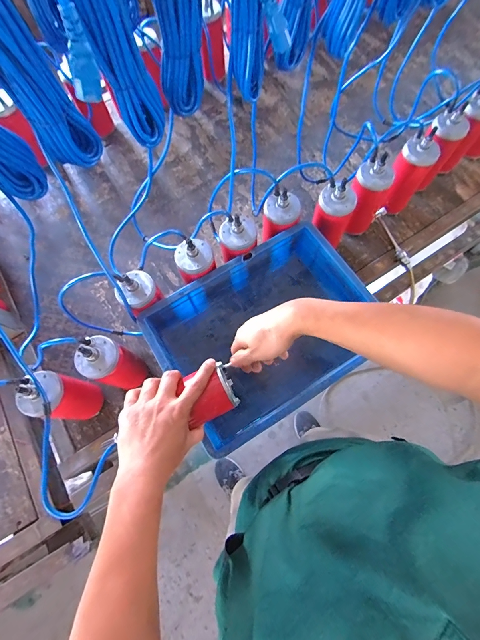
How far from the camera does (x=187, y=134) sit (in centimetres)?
89.3

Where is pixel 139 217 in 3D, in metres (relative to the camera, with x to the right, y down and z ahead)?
(-0.271, -0.275, 0.810)

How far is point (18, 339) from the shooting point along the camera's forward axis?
2.220ft

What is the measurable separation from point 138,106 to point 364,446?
555 mm

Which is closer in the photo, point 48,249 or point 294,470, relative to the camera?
point 294,470

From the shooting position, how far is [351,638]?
0.634 feet

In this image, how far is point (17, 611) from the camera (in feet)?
3.91

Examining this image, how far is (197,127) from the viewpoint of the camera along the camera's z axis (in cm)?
90.0

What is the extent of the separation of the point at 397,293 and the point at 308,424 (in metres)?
0.82

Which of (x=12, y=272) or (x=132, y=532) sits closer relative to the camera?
(x=132, y=532)

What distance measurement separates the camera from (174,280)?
2.461 ft

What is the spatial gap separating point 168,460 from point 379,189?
0.63 metres

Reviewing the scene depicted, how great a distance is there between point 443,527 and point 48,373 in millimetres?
558

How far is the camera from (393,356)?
36.7 centimetres

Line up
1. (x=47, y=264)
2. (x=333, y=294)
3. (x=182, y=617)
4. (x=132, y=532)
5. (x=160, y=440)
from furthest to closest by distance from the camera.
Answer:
(x=182, y=617) → (x=47, y=264) → (x=333, y=294) → (x=160, y=440) → (x=132, y=532)

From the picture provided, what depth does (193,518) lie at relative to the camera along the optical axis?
49.56 inches

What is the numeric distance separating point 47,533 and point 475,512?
0.71 m

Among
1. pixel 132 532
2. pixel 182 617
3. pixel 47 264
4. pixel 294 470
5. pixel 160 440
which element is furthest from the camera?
pixel 182 617

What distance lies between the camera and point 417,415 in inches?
51.97

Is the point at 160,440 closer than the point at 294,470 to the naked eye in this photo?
Yes

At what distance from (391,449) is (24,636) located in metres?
1.72

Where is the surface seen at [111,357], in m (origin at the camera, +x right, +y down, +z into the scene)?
(-0.223, 0.065, 0.520)

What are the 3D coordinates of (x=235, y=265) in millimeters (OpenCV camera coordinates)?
(-9, -107, 593)
